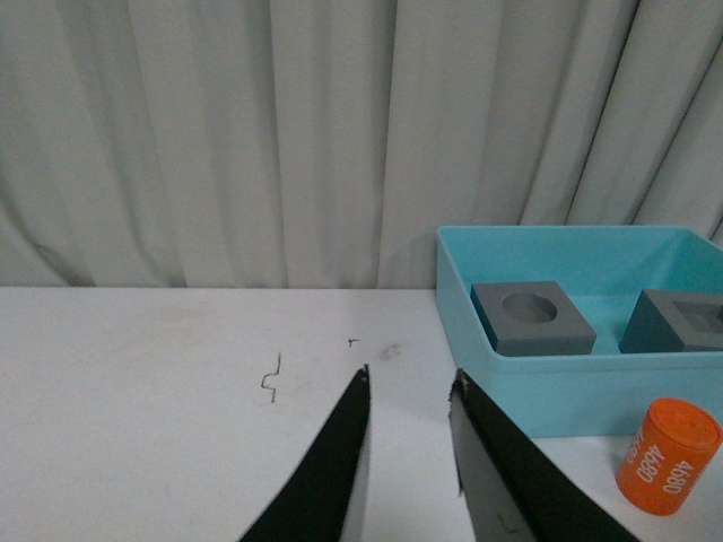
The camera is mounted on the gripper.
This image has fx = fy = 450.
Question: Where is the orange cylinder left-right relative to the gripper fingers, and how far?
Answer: Approximately 20.9 centimetres to the right.

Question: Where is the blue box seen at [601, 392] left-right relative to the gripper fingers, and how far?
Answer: Approximately 18.4 centimetres to the right.

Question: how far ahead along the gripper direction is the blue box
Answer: 18.7 centimetres in the pointing direction.

